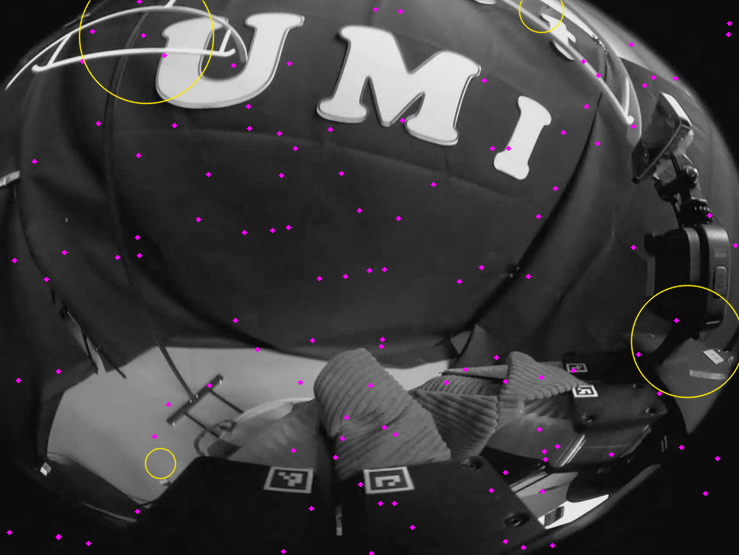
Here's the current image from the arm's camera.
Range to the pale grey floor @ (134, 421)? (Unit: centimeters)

~55.5 centimetres

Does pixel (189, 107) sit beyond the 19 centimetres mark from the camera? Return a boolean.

true

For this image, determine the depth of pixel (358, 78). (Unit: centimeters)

~42.4 centimetres

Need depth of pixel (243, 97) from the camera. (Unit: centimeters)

~39.0 centimetres

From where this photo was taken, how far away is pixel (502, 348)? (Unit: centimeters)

~83.6 centimetres

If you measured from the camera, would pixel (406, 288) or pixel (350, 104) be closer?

pixel (350, 104)

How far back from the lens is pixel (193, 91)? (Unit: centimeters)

~35.1 centimetres

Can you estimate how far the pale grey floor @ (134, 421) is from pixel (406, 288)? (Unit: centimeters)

~108.3 centimetres

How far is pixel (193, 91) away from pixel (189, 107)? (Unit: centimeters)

~4.1 centimetres

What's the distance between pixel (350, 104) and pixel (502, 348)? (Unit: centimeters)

~90.8 centimetres

